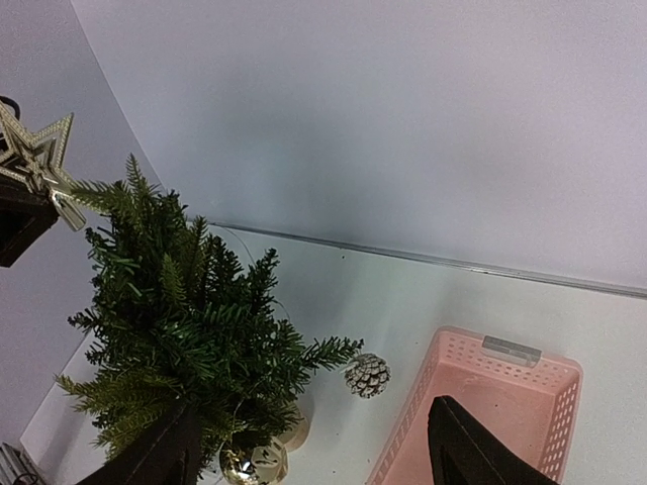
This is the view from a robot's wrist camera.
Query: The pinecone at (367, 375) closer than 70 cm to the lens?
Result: yes
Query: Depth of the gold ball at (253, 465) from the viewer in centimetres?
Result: 22.7 cm
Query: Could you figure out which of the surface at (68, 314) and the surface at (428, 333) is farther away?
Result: the surface at (68, 314)
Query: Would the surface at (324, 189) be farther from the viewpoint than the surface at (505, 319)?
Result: yes
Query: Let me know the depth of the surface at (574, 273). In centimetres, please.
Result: 50.8 cm
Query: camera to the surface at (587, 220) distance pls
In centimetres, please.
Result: 43.0 cm
